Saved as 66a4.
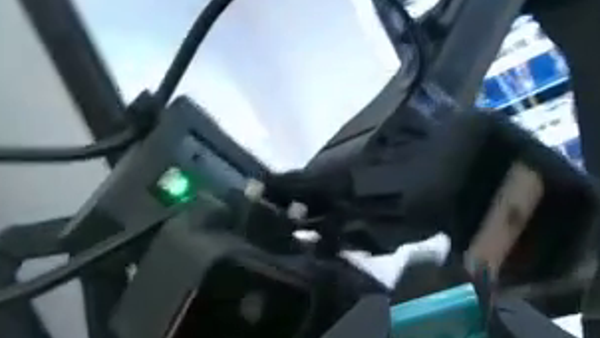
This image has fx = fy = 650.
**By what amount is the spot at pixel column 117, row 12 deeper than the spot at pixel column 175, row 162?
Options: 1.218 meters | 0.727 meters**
1.218 meters

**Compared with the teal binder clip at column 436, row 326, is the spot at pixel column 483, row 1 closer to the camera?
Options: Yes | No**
No

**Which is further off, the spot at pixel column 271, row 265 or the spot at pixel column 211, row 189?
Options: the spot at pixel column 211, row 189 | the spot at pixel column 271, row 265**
the spot at pixel column 211, row 189

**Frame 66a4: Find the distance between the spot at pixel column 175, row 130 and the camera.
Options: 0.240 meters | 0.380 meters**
0.240 meters

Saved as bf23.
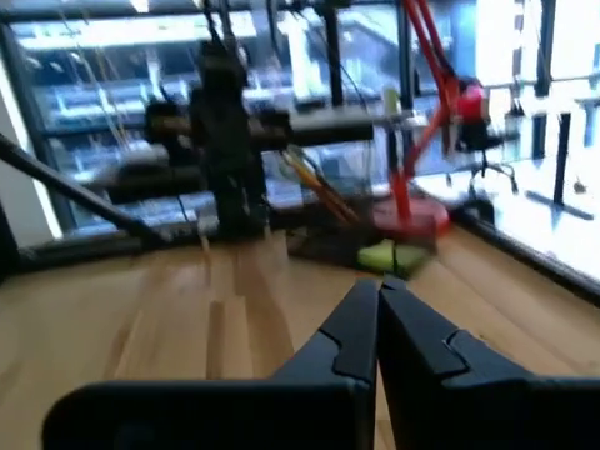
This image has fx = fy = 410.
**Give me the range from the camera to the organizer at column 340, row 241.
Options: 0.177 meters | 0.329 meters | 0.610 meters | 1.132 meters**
0.610 meters

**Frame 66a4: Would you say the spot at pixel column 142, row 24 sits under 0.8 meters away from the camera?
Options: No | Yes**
No

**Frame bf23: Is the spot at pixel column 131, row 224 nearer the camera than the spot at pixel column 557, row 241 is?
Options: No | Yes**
Yes

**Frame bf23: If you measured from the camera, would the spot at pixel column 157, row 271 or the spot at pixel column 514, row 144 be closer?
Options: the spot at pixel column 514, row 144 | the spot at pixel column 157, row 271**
the spot at pixel column 157, row 271

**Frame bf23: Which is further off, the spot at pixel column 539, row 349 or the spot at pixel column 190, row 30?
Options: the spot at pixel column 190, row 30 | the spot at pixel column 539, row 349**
the spot at pixel column 190, row 30

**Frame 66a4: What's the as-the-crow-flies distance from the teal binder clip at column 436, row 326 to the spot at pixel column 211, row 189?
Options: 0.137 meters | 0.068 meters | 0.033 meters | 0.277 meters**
0.137 meters

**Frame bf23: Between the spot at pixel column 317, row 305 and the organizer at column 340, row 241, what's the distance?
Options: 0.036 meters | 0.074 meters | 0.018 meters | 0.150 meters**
0.150 meters

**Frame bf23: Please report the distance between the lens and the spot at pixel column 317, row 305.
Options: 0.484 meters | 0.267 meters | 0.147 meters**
0.484 meters

